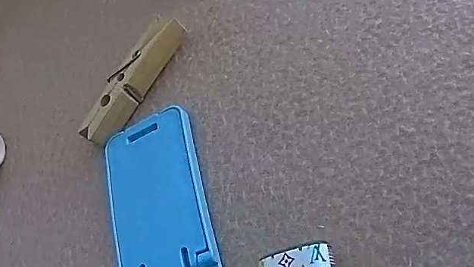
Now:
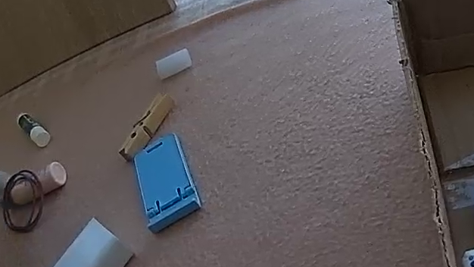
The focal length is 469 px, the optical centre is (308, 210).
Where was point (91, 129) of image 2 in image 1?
[49, 63]
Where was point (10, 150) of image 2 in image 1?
out of view
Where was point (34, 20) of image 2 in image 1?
out of view
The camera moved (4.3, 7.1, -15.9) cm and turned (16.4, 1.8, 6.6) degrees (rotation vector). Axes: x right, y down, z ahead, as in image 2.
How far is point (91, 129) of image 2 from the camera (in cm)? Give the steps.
Match in image 1: (49, 63)
Lens distortion: too large to triangulate
Depth by eye ≈ 37.4 cm
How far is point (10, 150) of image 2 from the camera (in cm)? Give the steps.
Match in image 1: out of view, so can't triangulate
Depth by eye ≈ 41.2 cm
